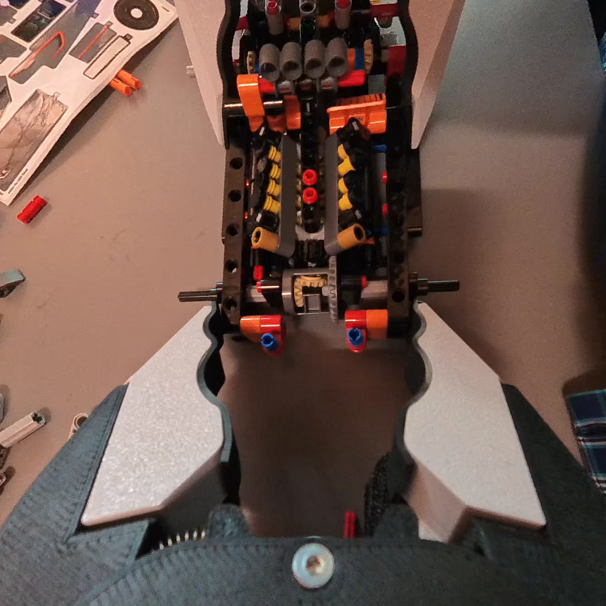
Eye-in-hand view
Operator: Pick the nearer of the grey table at (x=135, y=241) and the sticker sheet at (x=16, y=53). Use a full sentence.
Robot: Depth-wise, of the grey table at (x=135, y=241) and the sticker sheet at (x=16, y=53), the nearer is the grey table.
Operator: Of the long lego chassis at (x=314, y=207) and the point at (x=112, y=278), which one is farther from the camera? Use a full sentence.
Robot: In terms of distance to the camera, between the point at (x=112, y=278) and the long lego chassis at (x=314, y=207) the larger belongs to the point at (x=112, y=278).
Operator: Where along the depth axis is the point at (x=188, y=192), counting from the camera? A rough figure will do. Use a full sentence.
Robot: The picture puts the point at (x=188, y=192) at a depth of 0.18 m.
Operator: From where this photo was taken, how far away is the red pin at (x=31, y=203)? A rough figure will do. Use a full sentence.
Robot: The red pin at (x=31, y=203) has a depth from the camera of 0.18 m.
Operator: what is distance of the point at (x=338, y=374) to the camera
A rough figure will do. Use a full sentence.
Robot: The point at (x=338, y=374) sits 0.14 m from the camera.
